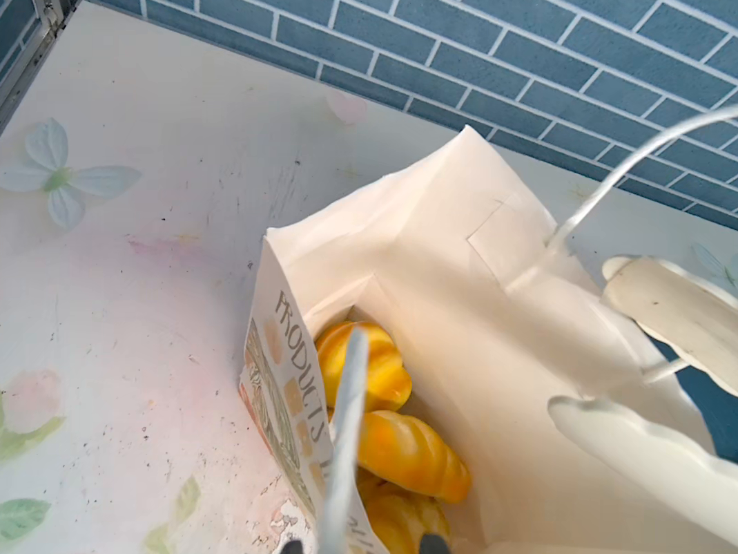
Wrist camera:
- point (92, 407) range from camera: 0.37 m
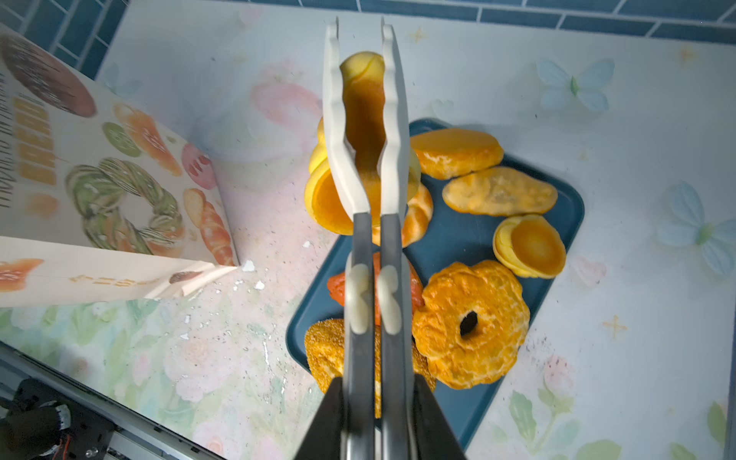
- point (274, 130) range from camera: 0.44 m
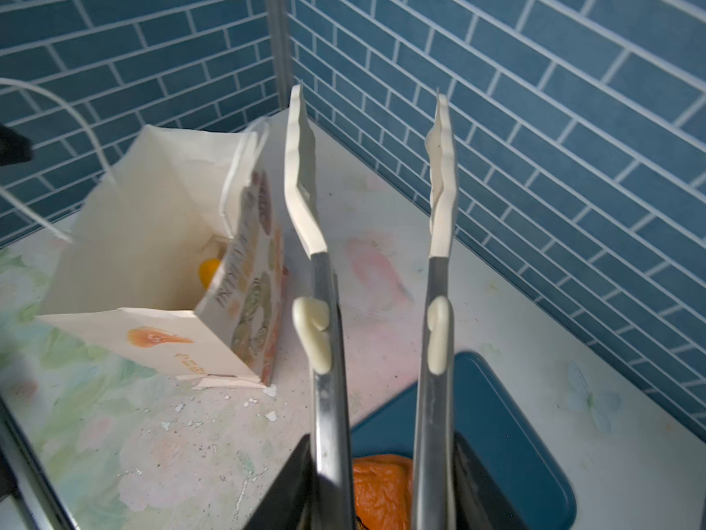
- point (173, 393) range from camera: 0.46 m
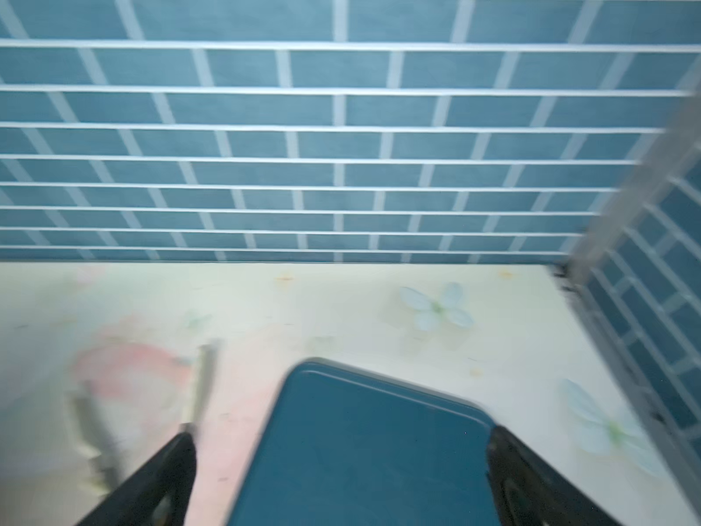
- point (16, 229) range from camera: 0.48 m
